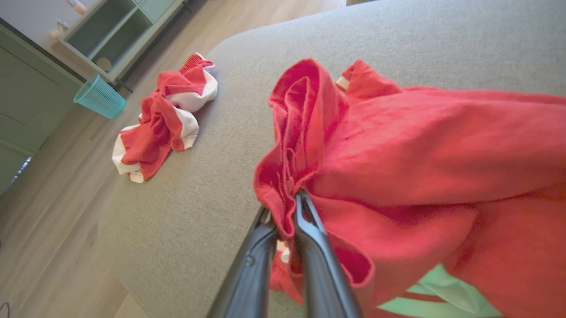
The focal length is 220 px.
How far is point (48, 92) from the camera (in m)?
1.857
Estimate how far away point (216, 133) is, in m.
0.289
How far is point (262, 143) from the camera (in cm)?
23.9
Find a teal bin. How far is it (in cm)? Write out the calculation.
Pixel: (99, 96)
Edges: (90, 109), (112, 88)
Span in the image = sqrt((112 - 90)^2 + (109 - 88)^2) = 30 px
Actual span: about 21.4 cm
Depth = focal length * actual span / span in the image = 220 * 21.4 / 30 = 156.9 cm
